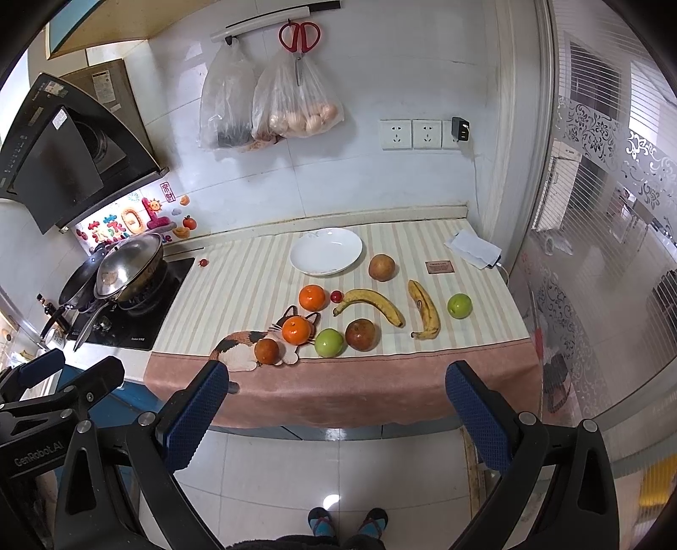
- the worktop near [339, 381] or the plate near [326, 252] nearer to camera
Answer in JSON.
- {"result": "worktop"}
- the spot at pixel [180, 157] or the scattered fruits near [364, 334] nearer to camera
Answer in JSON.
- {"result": "scattered fruits near [364, 334]"}
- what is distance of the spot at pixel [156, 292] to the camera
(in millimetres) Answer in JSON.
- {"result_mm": 729}
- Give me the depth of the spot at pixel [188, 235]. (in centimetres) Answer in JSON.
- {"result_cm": 90.0}
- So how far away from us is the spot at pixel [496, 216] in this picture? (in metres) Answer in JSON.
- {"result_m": 0.647}
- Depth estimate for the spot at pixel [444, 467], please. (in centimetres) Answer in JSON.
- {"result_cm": 90.5}
